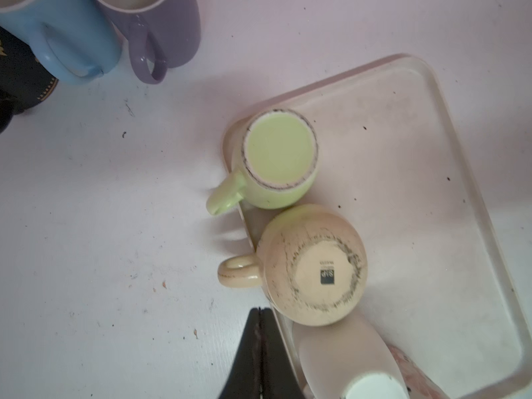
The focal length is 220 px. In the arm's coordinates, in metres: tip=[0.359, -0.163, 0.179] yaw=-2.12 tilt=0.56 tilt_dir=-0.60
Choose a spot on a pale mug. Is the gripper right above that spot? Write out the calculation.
Pale mug: at (308, 262)
Spot straight below the gripper: (254, 270)
Gap right in the picture ≈ 0.041 m
Gap up in the picture ≈ 0.010 m
Picture right, in the arm's axes = (cos(yaw), sin(yaw)) = (cos(-2.12), sin(-2.12)) = (-0.522, -0.853)
Picture up, in the arm's axes = (-sin(yaw), cos(yaw)) = (0.853, -0.522)
Move = gap right · picture right + gap up · picture up = 0.041 · (-0.522, -0.853) + 0.010 · (0.853, -0.522) = (-0.013, -0.040) m
Target = tip + move = (0.359, -0.163) + (-0.013, -0.040) = (0.346, -0.203) m
Distance to move = √((-0.013)² + (-0.040)²) = 0.042 m
Lined up (within 0.02 m)? 0.042 ≥ 0.02, so no
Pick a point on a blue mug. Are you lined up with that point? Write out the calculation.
Blue mug: at (66, 29)
Spot straight below the gripper: (254, 270)
Gap right in the picture ≈ -0.163 m
Gap up in the picture ≈ 0.195 m
Picture right, in the arm's axes = (cos(yaw), sin(yaw)) = (cos(-2.12), sin(-2.12)) = (-0.522, -0.853)
Picture up, in the arm's axes = (-sin(yaw), cos(yaw)) = (0.853, -0.522)
Move = gap right · picture right + gap up · picture up = -0.163 · (-0.522, -0.853) + 0.195 · (0.853, -0.522) = (0.251, 0.037) m
Target = tip + move = (0.359, -0.163) + (0.251, 0.037) = (0.610, -0.126) m
Distance to move = √(0.251² + 0.037²) = 0.254 m
Lined up (within 0.02 m)? 0.254 ≥ 0.02, so no
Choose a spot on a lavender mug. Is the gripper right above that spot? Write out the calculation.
Lavender mug: at (159, 25)
Spot straight below the gripper: (254, 270)
Gap right in the picture ≈ -0.086 m
Gap up in the picture ≈ 0.206 m
Picture right, in the arm's axes = (cos(yaw), sin(yaw)) = (cos(-2.12), sin(-2.12)) = (-0.522, -0.853)
Picture up, in the arm's axes = (-sin(yaw), cos(yaw)) = (0.853, -0.522)
Move = gap right · picture right + gap up · picture up = -0.086 · (-0.522, -0.853) + 0.206 · (0.853, -0.522) = (0.221, -0.034) m
Target = tip + move = (0.359, -0.163) + (0.221, -0.034) = (0.580, -0.197) m
Distance to move = √(0.221² + (-0.034)²) = 0.224 m
Lined up (within 0.02 m)? 0.224 ≥ 0.02, so no
